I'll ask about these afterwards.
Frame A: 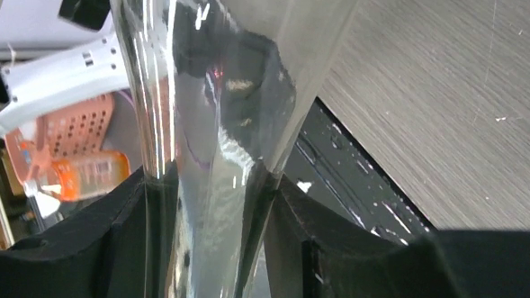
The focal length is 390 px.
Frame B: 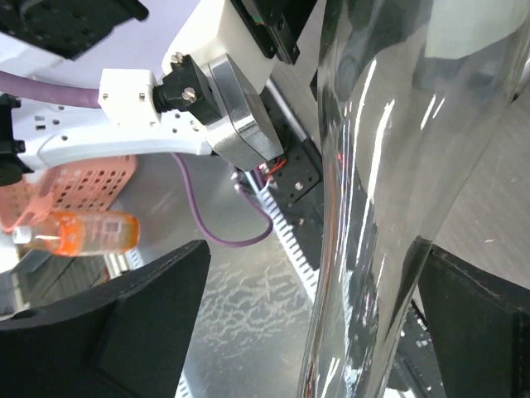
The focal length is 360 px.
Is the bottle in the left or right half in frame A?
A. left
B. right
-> A. left
